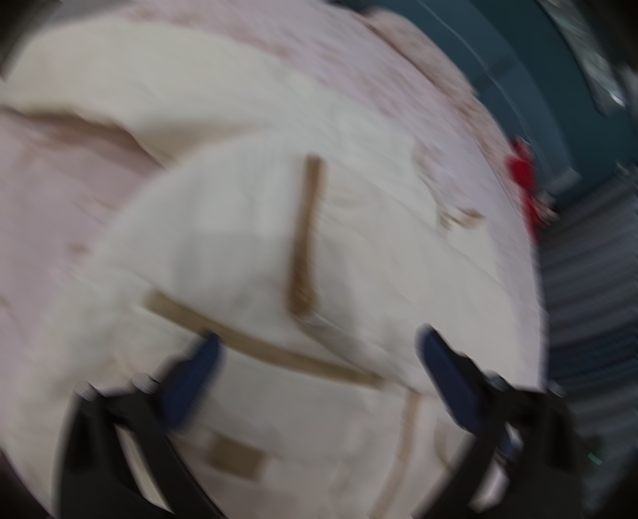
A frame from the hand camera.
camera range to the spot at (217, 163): 128 mm
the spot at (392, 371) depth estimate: 153 mm
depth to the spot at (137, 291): 90 mm
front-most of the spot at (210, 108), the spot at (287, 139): The spot at (210, 108)
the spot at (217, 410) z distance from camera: 92 mm
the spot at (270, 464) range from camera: 92 mm
